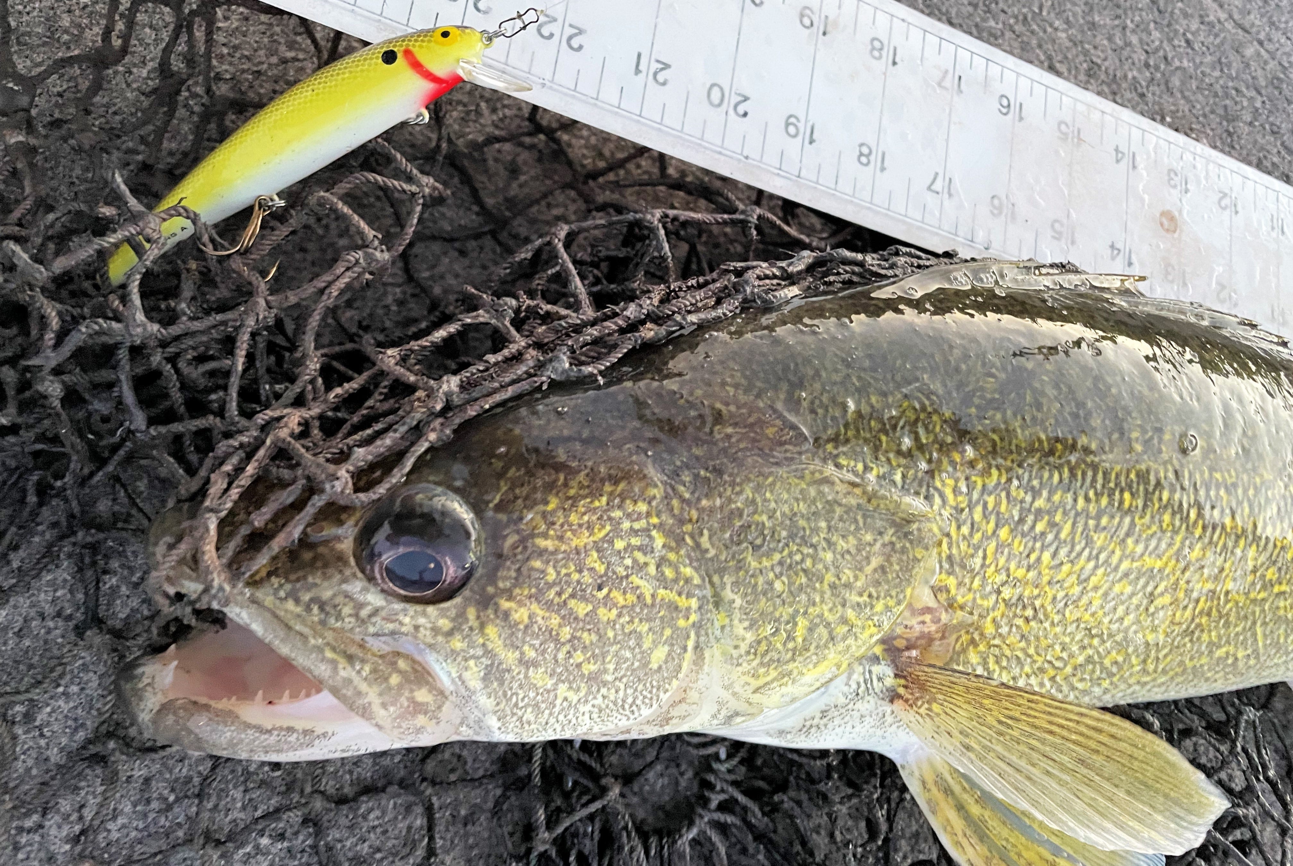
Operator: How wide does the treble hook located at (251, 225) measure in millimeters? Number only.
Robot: 18
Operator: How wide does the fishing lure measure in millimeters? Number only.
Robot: 26
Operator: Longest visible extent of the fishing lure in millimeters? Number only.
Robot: 154
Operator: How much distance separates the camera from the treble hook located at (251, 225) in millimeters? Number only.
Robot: 331
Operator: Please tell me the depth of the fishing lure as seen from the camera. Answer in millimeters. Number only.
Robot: 326
